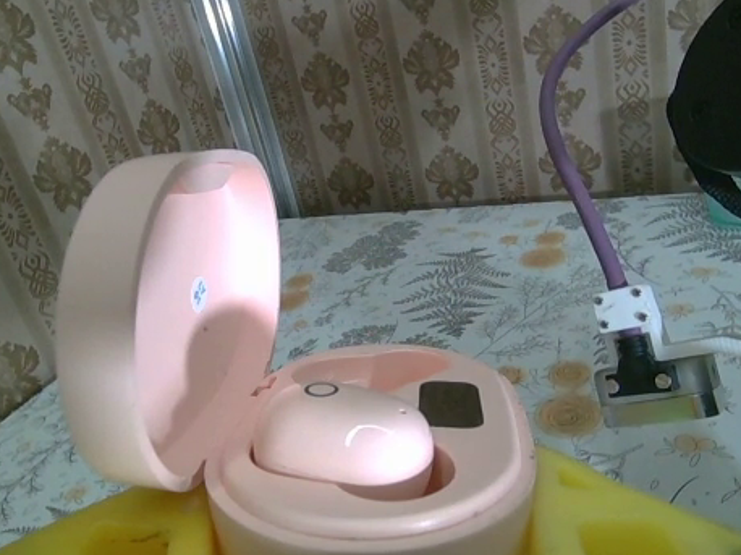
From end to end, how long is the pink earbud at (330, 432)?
0.020 m

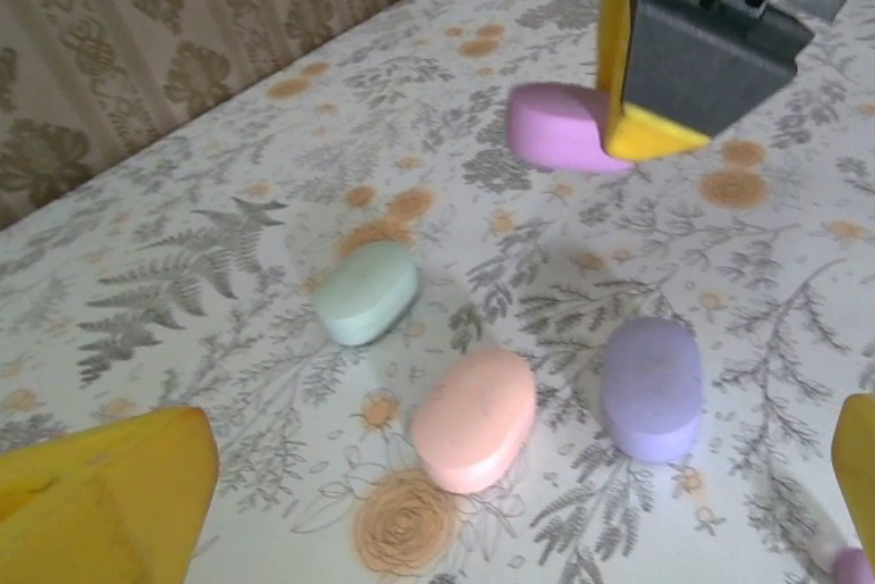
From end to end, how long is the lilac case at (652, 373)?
0.059 m

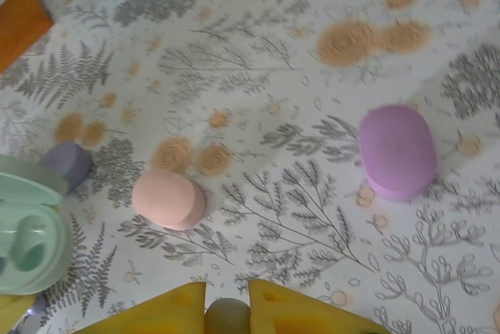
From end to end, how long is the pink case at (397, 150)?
0.060 m

